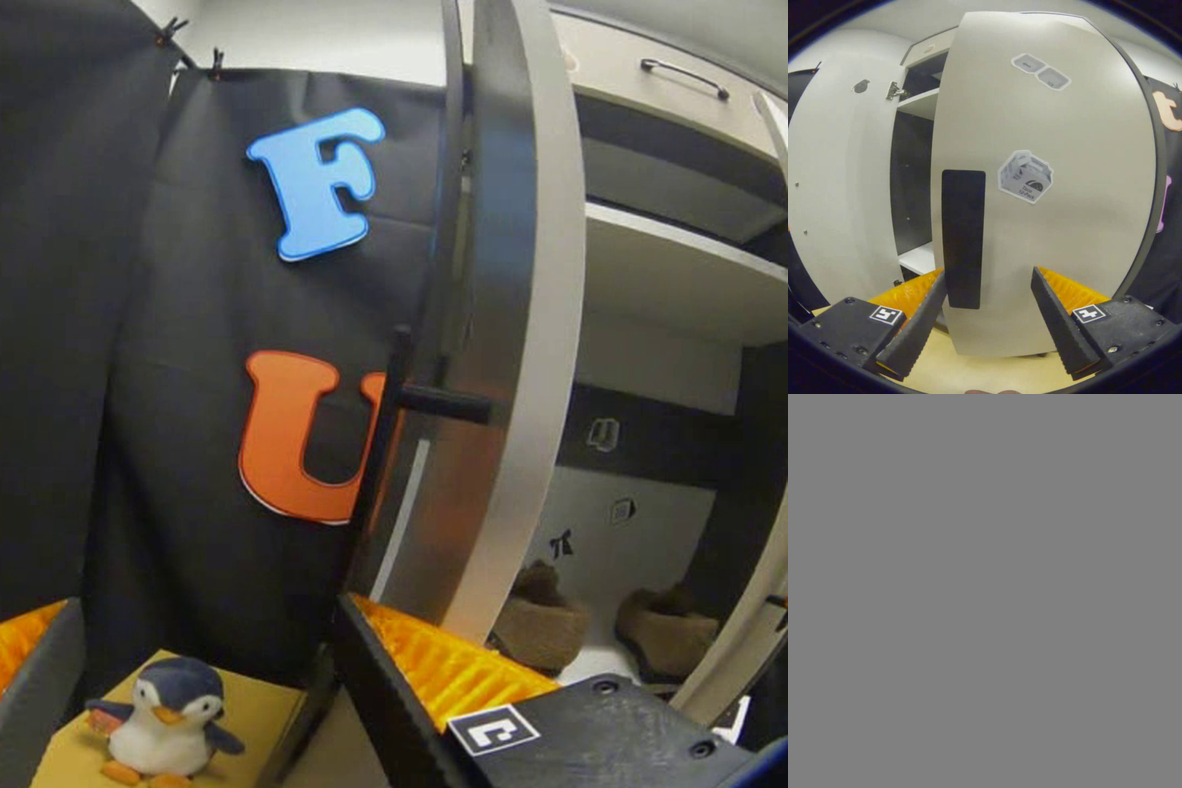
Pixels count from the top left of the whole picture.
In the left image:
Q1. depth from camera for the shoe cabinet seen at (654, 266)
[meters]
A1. 0.466 meters from the camera.

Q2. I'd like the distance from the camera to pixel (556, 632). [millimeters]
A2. Pixel (556, 632) sits about 418 millimeters away.

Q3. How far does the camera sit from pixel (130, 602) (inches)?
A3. Pixel (130, 602) sits about 32.6 inches away.

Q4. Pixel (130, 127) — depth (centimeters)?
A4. Around 77.1 centimeters.

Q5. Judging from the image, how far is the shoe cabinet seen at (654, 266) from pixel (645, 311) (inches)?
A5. Roughly 6.4 inches in a straight line.

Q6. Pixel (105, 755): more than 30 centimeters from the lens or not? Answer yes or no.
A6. Yes

